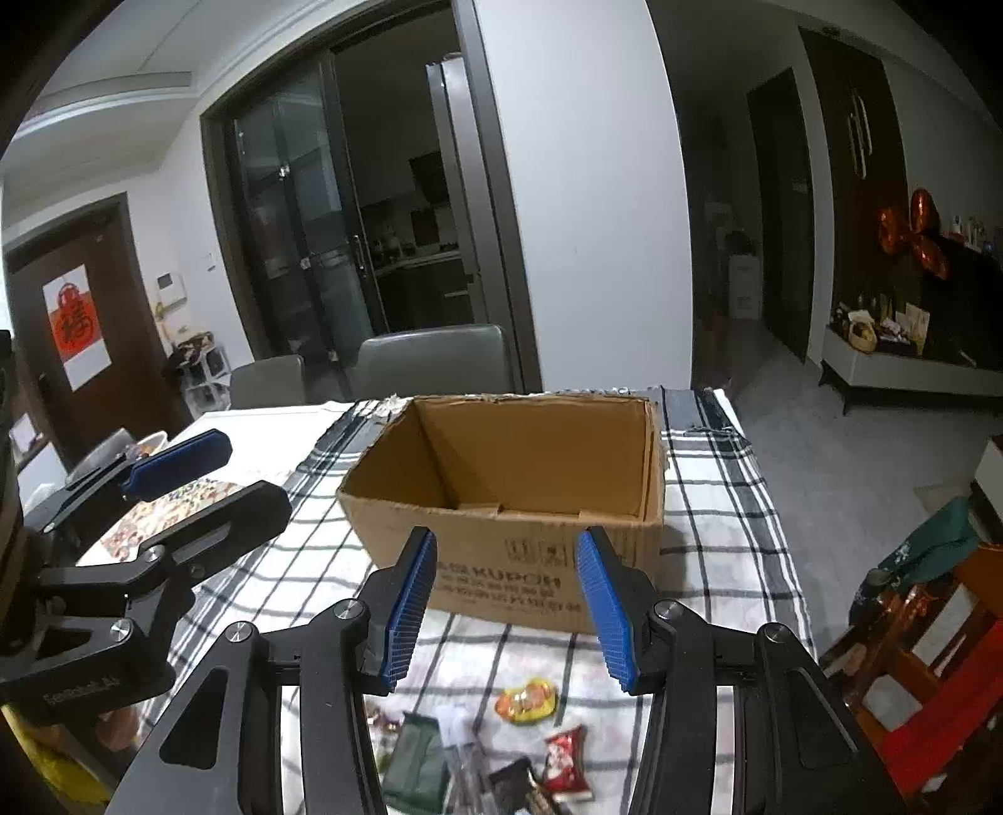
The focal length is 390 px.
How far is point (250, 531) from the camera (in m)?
0.095
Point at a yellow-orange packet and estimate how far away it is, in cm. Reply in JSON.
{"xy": [526, 701], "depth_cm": 23.7}
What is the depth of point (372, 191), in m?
3.125
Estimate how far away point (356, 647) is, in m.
0.068
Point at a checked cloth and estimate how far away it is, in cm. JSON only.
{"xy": [720, 520], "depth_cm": 36.6}
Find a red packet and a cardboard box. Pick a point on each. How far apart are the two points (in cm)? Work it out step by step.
Red packet: pixel (564, 761), depth: about 18.9 cm
Cardboard box: pixel (501, 476), depth: about 40.4 cm
Difference across the image: about 18.2 cm
Depth difference = 40.4 - 18.9 = 21.5 cm
Straight-line distance = sqrt(difference across the image^2 + depth difference^2) = sqrt(18.2^2 + 21.5^2) = 28.2 cm
